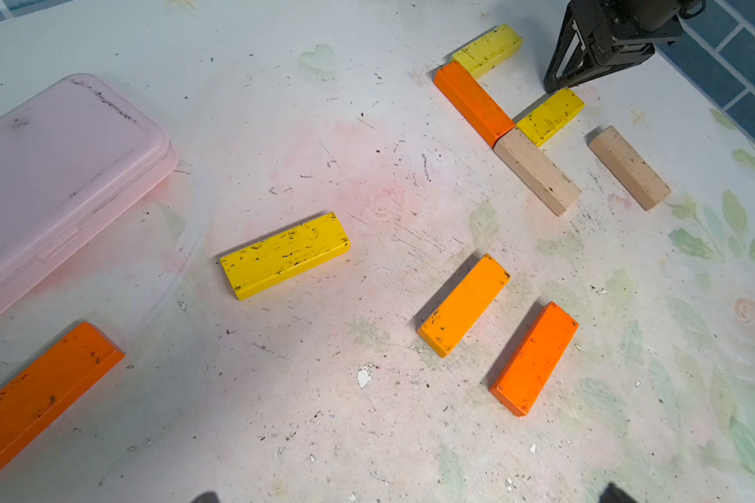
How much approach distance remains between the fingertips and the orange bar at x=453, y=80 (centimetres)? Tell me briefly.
34.2 centimetres ahead.
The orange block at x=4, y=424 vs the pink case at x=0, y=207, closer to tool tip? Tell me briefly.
The orange block sits closer.
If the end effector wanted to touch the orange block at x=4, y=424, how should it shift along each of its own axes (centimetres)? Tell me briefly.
Move 22.8 centimetres left, 7.6 centimetres down and 9.3 centimetres forward.
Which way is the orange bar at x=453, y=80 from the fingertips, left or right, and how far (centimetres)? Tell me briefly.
Approximately 4.2 centimetres right.
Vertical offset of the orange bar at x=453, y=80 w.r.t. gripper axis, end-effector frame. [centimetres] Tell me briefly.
Nudge it 8.1 centimetres up.
